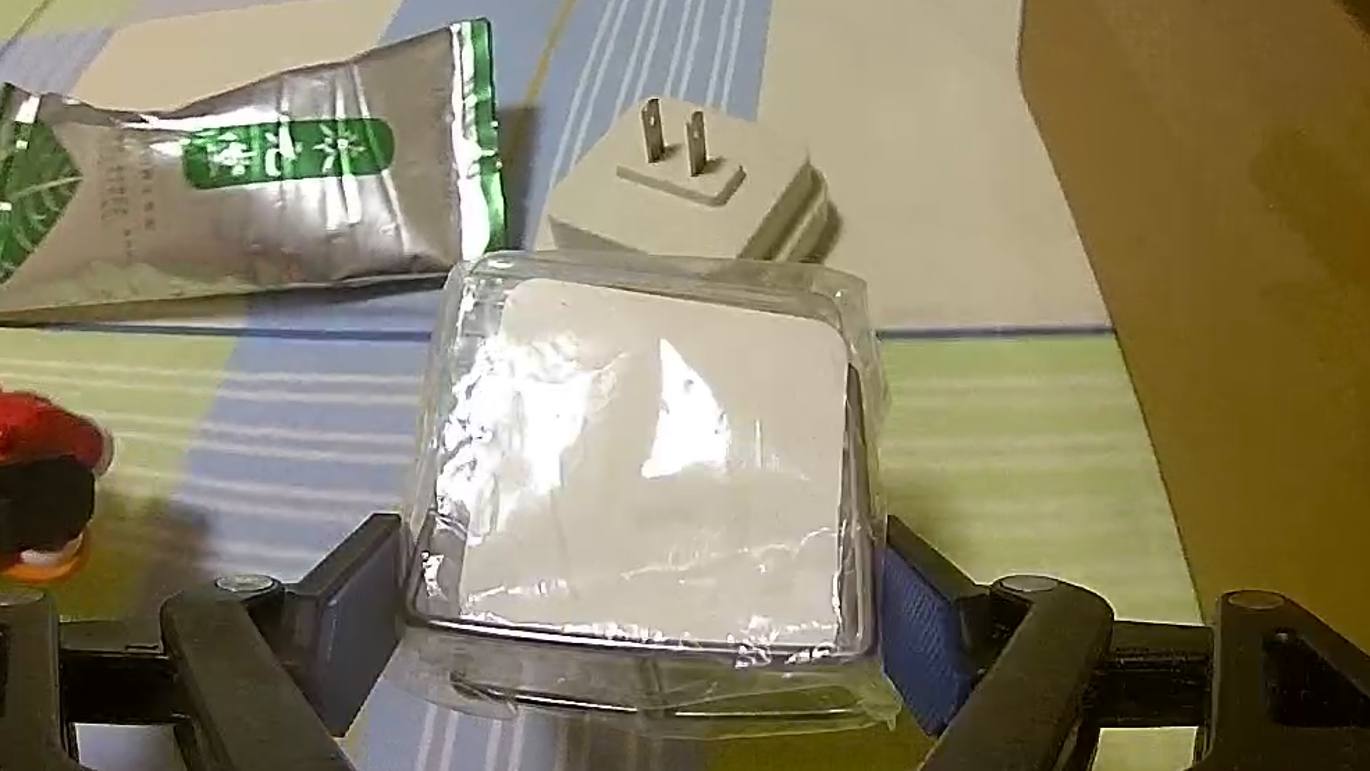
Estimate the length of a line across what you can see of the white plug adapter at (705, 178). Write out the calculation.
Real size ~ 6.6 cm
Edges: (569, 171), (822, 185)
Size in pixels = sqrt((822 - 569)**2 + (185 - 171)**2) = 253 px
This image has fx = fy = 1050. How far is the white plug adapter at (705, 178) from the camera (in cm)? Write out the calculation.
Depth = focal length * real size / size in pixels = 1050 * 6.6 / 253 = 27.4 cm
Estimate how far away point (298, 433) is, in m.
0.261
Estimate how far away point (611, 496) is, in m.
0.131
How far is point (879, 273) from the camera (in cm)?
27.2
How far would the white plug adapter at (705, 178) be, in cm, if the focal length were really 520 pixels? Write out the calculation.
Depth = focal length * real size / size in pixels = 520 * 6.6 / 253 = 13.6 cm
